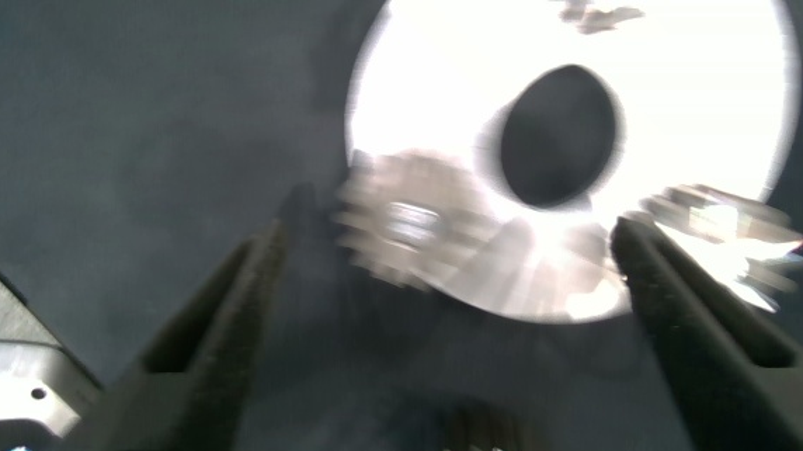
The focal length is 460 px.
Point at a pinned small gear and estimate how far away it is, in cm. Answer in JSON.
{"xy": [410, 217], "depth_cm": 16.2}
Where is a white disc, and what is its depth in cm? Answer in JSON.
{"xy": [695, 65], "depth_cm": 13.9}
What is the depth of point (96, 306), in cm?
19.1
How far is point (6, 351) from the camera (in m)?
0.26
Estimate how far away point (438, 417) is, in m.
0.20
